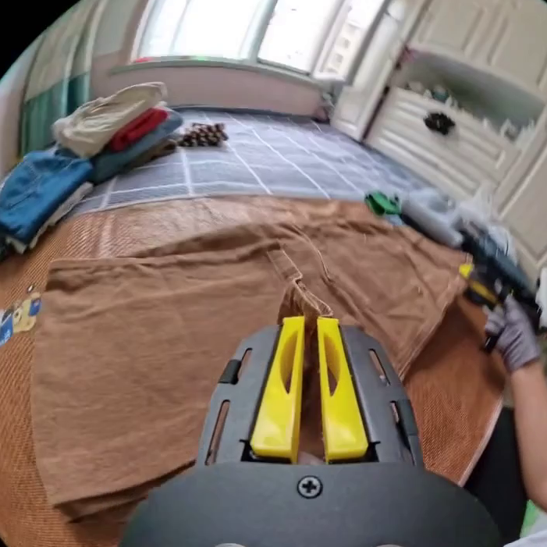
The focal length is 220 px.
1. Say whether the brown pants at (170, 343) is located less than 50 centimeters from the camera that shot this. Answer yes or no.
yes
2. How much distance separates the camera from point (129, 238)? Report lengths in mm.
Roughly 500 millimeters.
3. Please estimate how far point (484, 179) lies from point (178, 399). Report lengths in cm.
228.0 centimeters
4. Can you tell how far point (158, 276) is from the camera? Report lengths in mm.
437 millimeters from the camera.
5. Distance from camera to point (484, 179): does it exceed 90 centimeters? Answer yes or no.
yes
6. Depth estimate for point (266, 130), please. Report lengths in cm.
The camera is 178.4 centimeters from point (266, 130).
